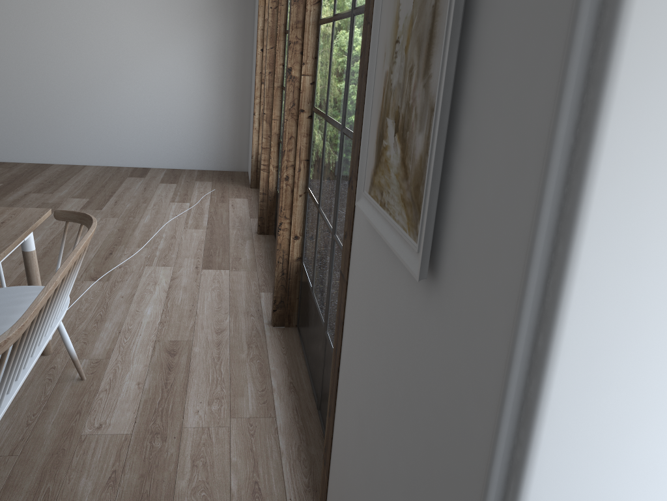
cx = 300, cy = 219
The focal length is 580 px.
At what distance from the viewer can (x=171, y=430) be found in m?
2.41

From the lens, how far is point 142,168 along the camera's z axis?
24.3 feet

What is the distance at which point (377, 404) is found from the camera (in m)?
1.12

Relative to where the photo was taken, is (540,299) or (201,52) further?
(201,52)

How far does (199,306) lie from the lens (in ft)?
11.7

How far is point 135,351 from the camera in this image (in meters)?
3.01

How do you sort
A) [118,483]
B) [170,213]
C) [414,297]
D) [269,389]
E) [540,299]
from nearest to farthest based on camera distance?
[540,299], [414,297], [118,483], [269,389], [170,213]

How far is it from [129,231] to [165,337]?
1.95m

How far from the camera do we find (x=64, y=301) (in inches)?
93.7

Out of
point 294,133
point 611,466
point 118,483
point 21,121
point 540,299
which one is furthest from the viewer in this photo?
point 21,121

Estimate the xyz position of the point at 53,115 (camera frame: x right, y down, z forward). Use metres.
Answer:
(-3.08, -1.30, 7.17)

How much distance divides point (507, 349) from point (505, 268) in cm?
9

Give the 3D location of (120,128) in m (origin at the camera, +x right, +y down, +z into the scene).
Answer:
(-2.28, -1.15, 7.31)

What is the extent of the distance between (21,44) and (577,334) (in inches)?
300

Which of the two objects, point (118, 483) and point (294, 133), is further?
point (294, 133)

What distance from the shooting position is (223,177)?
7207mm

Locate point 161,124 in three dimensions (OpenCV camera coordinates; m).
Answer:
(-1.77, -1.21, 7.36)

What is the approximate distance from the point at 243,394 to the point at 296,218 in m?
1.00

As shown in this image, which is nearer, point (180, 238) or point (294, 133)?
point (294, 133)

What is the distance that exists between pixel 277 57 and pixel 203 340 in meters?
2.50

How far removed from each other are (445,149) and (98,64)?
7.04 meters

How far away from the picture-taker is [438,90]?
0.79m

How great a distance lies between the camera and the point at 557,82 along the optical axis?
54 cm
